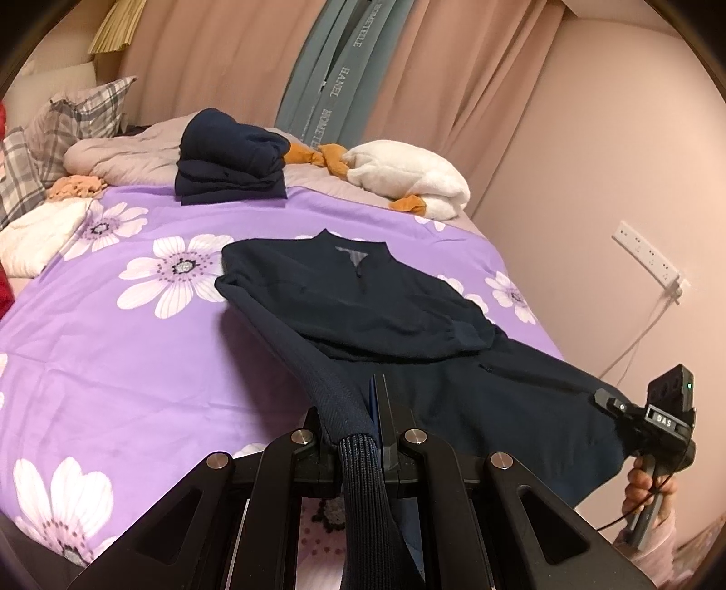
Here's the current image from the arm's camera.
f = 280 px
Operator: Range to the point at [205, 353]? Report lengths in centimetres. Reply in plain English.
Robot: Seen from the camera, the point at [205, 353] lies at a depth of 30.8 cm.
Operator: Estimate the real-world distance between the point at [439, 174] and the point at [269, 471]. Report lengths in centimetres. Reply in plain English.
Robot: Going straight from the point at [439, 174] to the point at [269, 471] covers 93.4 cm.
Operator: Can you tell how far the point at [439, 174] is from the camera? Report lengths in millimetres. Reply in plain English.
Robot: Relative to the camera, the point at [439, 174] sits at a depth of 812 mm.
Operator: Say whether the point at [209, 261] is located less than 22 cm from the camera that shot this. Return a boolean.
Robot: False
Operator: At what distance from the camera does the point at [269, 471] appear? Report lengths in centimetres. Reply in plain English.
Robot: The camera sees the point at [269, 471] at a depth of 6.2 cm.
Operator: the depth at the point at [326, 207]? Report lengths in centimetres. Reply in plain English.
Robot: In this image, the depth of the point at [326, 207] is roughly 71.8 cm.
